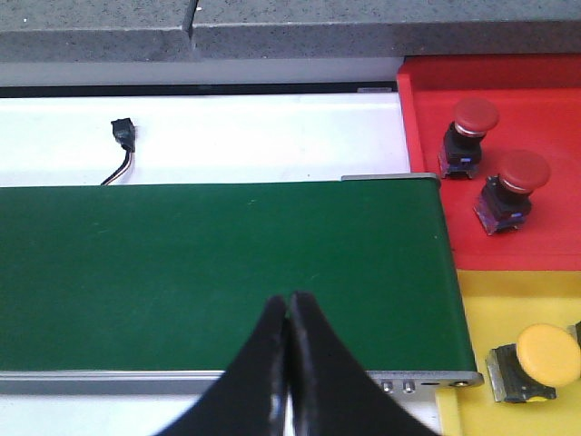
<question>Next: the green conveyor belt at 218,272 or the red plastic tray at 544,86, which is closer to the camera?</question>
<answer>The green conveyor belt</answer>
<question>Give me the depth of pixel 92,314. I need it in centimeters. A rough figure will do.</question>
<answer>31 centimeters</answer>
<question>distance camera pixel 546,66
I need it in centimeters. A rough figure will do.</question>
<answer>47 centimeters</answer>
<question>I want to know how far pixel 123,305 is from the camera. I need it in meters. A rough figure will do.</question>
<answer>0.31 meters</answer>
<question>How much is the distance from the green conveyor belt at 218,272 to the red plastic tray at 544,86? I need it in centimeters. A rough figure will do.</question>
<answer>41 centimeters</answer>
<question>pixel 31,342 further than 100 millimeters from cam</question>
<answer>Yep</answer>
